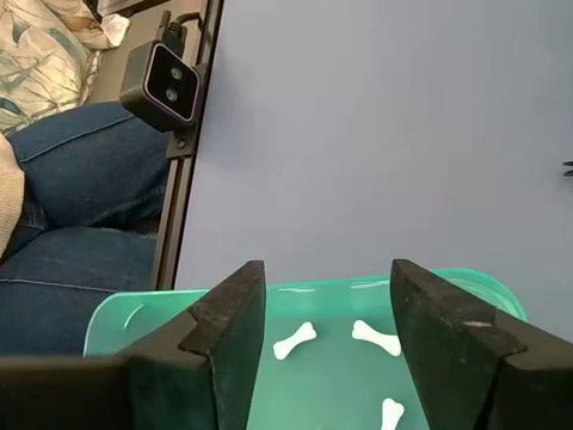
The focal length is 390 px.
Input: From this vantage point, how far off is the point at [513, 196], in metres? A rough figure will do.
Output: approx. 0.19 metres
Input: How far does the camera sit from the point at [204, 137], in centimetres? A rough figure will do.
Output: approx. 29 centimetres
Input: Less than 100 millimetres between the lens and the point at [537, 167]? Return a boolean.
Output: false
